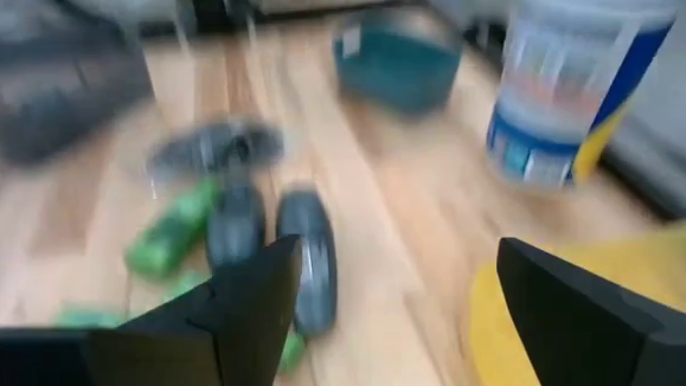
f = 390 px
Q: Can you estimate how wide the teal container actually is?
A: roughly 6.3in
